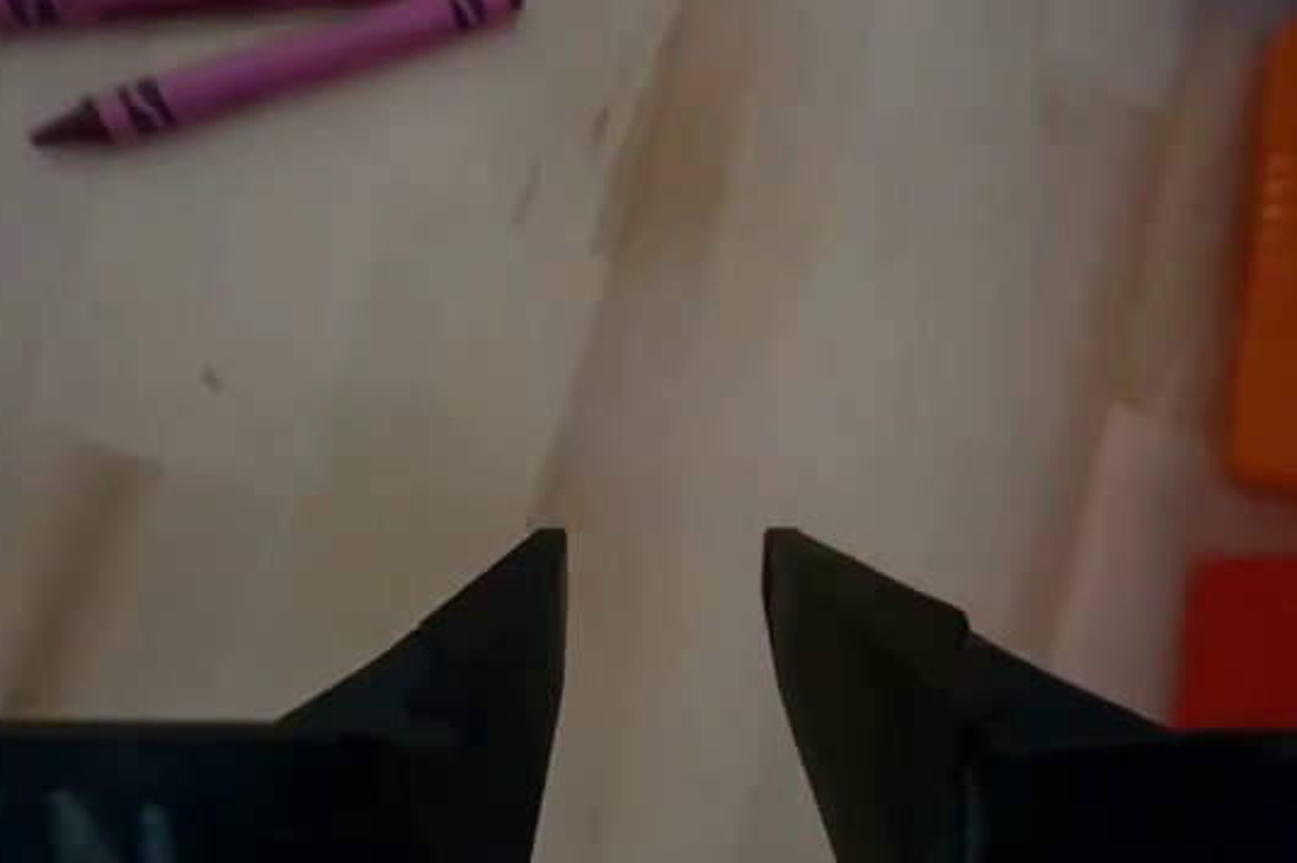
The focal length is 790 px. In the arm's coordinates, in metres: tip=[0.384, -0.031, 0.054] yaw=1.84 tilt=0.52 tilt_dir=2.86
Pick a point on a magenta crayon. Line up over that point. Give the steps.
Magenta crayon: at (149, 107)
Going straight down, the gripper lands at: (582, 549)
Offset right in the image ≈ -0.081 m
Offset up in the image ≈ 0.078 m
Image right, in the arm's axes = (cos(yaw), sin(yaw)) = (cos(1.84), sin(1.84)) = (-0.266, 0.964)
Image up, in the arm's axes = (-sin(yaw), cos(yaw)) = (-0.964, -0.266)
Move = offset right × image right + offset up × image up = -0.081 × (-0.266, 0.964) + 0.078 × (-0.964, -0.266) = (-0.054, -0.099) m
Goal = tip + move = (0.384, -0.031) + (-0.054, -0.099) = (0.330, -0.130) m
Length of the move = √((-0.054)² + (-0.099)²) = 0.113 m
Lined up before moving (within 0.02 m)? 0.113 ≥ 0.02, so no
